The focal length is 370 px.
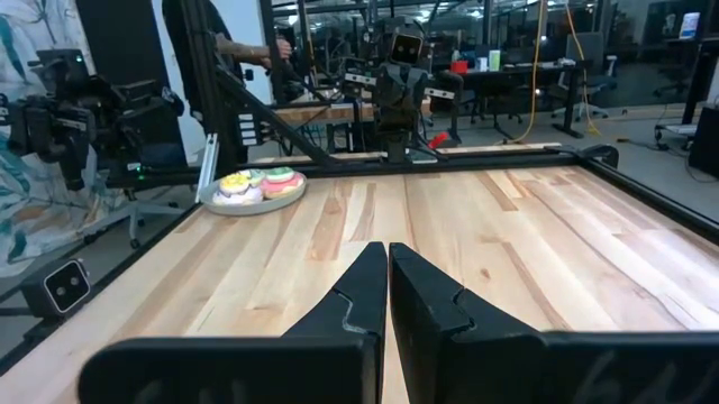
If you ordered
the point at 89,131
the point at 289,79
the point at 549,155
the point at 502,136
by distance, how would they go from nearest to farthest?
the point at 89,131, the point at 549,155, the point at 289,79, the point at 502,136

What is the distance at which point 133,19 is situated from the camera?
2643mm

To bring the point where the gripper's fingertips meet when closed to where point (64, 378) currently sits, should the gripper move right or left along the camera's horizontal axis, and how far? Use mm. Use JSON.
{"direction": "left", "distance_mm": 258}

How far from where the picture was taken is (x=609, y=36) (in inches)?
174.77

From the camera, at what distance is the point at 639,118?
4.31 meters

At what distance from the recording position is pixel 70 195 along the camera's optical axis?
2598 millimetres

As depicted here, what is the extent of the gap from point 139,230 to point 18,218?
2.326 feet

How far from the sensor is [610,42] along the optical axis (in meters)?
4.45

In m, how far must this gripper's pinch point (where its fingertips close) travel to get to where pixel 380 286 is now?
0.03

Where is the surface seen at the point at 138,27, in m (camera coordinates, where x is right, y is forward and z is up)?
(-1.611, 2.659, 1.286)

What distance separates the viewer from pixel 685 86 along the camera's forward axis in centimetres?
447.4

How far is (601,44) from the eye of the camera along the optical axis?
13.654ft

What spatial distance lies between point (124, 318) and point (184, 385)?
0.42 meters

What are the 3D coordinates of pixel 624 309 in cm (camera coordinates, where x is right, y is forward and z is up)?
(24.9, 33.7, -10.1)

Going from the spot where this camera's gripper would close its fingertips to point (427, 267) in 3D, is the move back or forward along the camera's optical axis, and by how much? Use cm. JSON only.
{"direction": "back", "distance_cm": 2.1}

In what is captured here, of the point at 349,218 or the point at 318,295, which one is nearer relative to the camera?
the point at 318,295

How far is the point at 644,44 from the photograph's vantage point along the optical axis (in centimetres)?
440.0

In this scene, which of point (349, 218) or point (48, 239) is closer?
point (349, 218)

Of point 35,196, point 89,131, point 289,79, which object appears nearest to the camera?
point 89,131

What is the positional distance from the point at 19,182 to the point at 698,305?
3.23 meters

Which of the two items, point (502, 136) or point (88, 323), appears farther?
point (502, 136)

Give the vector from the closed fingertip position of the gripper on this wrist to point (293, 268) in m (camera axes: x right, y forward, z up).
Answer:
(-0.088, 0.336, -0.063)

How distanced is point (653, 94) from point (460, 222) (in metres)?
5.60

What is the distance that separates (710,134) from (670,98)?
2.55 meters

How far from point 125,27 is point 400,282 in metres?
3.35

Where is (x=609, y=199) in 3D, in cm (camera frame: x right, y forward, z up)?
(39.2, 56.1, 0.4)

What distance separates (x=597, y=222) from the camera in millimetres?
496
